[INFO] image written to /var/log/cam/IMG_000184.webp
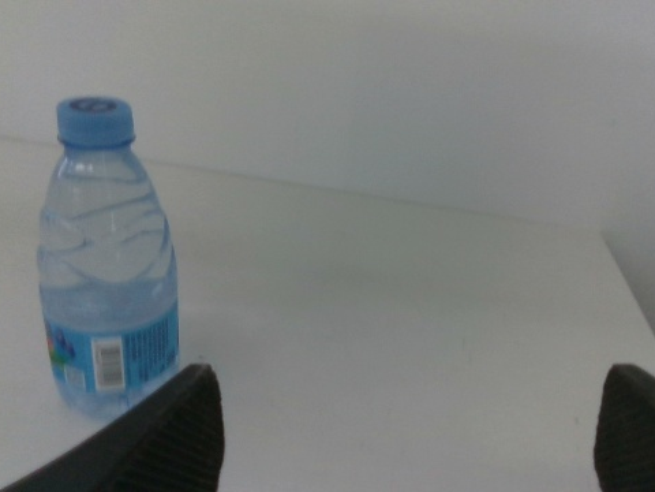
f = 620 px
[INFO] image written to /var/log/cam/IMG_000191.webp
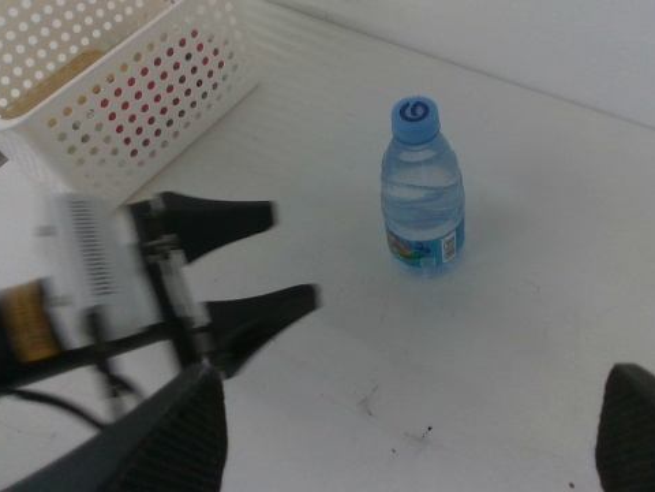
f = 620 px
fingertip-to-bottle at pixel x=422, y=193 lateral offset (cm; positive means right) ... +2.5
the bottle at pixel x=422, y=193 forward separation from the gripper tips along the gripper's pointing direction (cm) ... 33.2
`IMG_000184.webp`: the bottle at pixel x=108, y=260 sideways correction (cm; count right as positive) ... -13.4
